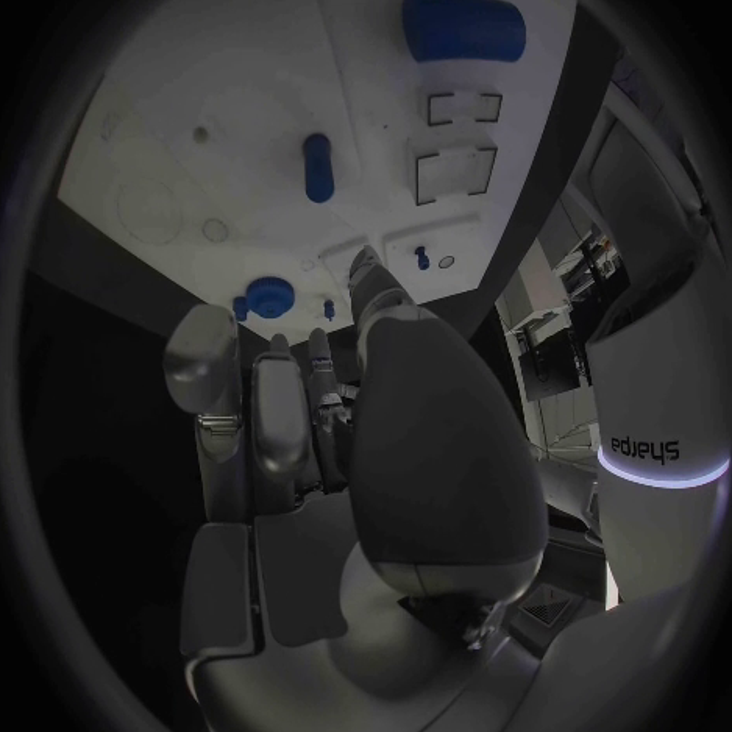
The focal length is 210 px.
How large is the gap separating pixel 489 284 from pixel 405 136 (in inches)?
11.66

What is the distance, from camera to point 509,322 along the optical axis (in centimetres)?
135.7

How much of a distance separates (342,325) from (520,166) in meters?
0.304

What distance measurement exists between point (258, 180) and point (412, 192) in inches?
4.75

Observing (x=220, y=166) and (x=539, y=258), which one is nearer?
(x=220, y=166)

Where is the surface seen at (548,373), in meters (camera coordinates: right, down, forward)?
(1.405, 0.045, 1.261)

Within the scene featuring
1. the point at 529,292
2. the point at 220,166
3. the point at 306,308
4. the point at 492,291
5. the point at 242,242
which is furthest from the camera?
the point at 529,292

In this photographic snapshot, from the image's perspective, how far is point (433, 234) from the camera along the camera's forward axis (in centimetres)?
20.2

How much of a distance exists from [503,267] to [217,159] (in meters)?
0.386

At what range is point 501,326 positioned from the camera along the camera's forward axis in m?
1.350

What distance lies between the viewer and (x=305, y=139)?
0.097 meters

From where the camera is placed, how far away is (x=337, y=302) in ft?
0.940

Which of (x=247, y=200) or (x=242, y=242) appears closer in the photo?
(x=247, y=200)

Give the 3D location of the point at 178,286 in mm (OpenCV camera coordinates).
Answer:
(-209, -72, 172)

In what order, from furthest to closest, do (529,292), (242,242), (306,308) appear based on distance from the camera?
(529,292) → (306,308) → (242,242)

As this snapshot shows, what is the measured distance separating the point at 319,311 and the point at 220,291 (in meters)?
0.139

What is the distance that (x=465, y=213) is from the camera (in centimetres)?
18.8

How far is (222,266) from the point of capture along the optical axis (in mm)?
174

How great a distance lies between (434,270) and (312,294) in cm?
16.3

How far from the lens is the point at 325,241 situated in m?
0.190

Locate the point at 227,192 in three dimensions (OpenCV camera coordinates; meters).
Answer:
(-0.098, -0.099, 0.110)

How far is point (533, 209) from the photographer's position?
7.34 inches

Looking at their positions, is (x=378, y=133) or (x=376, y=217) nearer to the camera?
(x=378, y=133)
